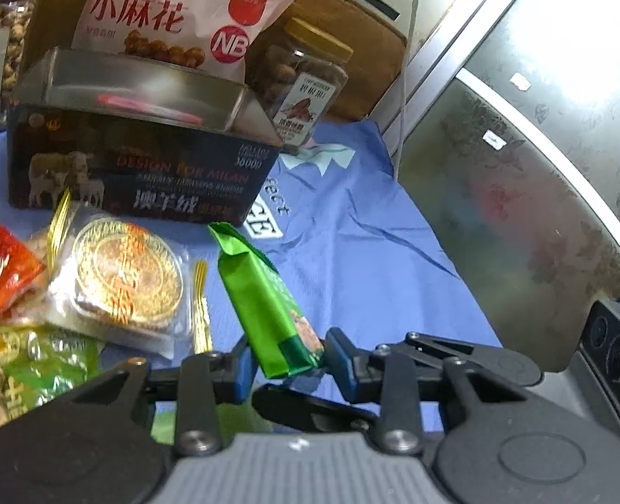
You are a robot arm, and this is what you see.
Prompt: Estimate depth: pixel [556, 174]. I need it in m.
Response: approximately 0.432 m

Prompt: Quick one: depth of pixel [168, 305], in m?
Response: approximately 0.179 m

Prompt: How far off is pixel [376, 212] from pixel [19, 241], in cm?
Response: approximately 40.1 cm

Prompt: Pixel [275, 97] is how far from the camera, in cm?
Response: approximately 38.4 cm

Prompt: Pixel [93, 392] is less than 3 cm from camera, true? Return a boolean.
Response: false

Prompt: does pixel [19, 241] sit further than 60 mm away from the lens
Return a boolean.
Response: true

